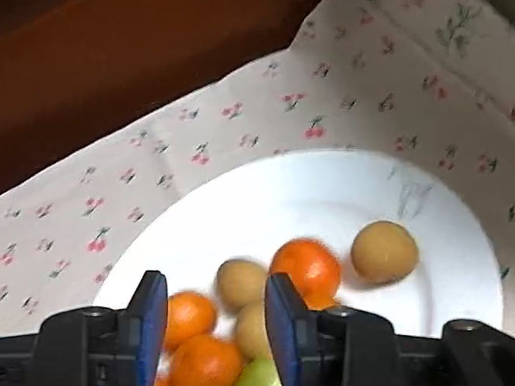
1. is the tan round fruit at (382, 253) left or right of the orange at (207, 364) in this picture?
Right.
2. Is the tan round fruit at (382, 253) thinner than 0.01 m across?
No.
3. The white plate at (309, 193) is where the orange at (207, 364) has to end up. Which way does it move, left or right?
Right.
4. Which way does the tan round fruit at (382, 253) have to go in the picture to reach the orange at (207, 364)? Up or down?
Down.
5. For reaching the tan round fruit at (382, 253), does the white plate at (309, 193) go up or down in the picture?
Down.
